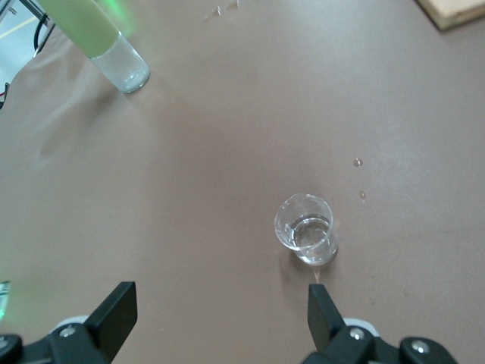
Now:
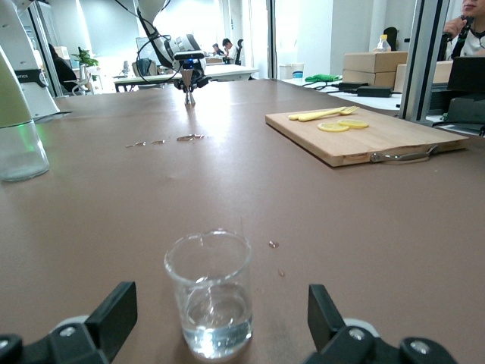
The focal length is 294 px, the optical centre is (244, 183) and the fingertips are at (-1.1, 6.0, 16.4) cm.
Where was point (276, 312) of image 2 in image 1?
[356, 232]
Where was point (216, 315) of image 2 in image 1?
[312, 236]
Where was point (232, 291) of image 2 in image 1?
[320, 221]
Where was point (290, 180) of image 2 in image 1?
[383, 63]
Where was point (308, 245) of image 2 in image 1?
[391, 161]
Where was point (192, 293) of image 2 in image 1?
[294, 226]
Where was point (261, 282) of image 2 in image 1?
[345, 203]
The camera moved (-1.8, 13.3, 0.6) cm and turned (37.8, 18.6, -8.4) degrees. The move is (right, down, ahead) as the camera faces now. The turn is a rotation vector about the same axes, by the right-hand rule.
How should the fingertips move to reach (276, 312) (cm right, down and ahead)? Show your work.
Same point in image 1: (356, 232)
Lens distortion: small
Corrected for the turn = (356, 232) rotated by (-37.8, -18.6, 8.4) degrees = (249, 503)
Disparity in y = 503 - 312 = 191 px
Pixels from centre = 503 - 183 = 320 px
Depth = (focal length * move down - pixels from centre * move ahead) / disparity = (294 * 13.3 - 320 * 0.6) / 191 = (3910.2 - 192) / 191 = 3718.2 / 191 = 19.5 cm
Right of the camera = (x - centre x) * depth / focal length = (276 - 244) * 19.5 / 294 = 2.1 cm
Down from the camera = (y - centre y) * depth / focal length = (312 - 183) * 19.5 / 294 = 8.6 cm
From the fingertips = (right, down, depth) - fingertips = (2.1, 8.6, 19.5) - (-1.1, 6.0, 16.4) = (3.2, 2.6, 3.1) cm
Between the fingers? no
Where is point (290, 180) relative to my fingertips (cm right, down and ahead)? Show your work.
Same point in image 1: (383, 63)
Lens distortion: small
Corrected for the turn = (383, 63) rotated by (-37.8, -18.6, 8.4) degrees = (275, 280)
Disparity in y = 280 - 180 = 100 px
Pixels from centre = 280 - 183 = 97 px
Depth = (focal length * move down - pixels from centre * move ahead) / disparity = (294 * 13.3 - 97 * 0.6) / 100 = (3910.2 - 58.2) / 100 = 3852 / 100 = 38.5 cm
Right of the camera = (x - centre x) * depth / focal length = (290 - 244) * 38.5 / 294 = 6.0 cm
Down from the camera = (y - centre y) * depth / focal length = (180 - 183) * 38.5 / 294 = -0.4 cm
From the fingertips = (right, down, depth) - fingertips = (6.0, -0.4, 38.5) - (-1.1, 6.0, 16.4) = (7.1, -6.4, 22.1) cm
Between the fingers? no
